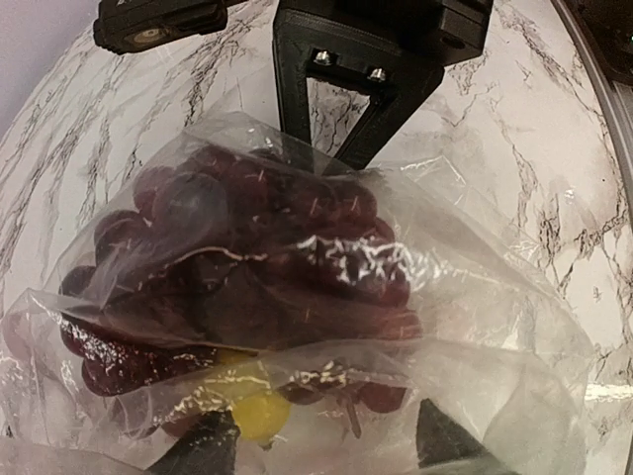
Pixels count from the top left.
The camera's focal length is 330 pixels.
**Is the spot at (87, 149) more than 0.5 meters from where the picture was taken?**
No.

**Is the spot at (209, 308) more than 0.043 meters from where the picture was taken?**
Yes.

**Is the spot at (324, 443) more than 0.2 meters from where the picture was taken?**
No.

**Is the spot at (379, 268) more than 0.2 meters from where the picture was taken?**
No.

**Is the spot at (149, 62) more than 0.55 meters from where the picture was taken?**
No.

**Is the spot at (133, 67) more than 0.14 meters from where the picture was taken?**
Yes.

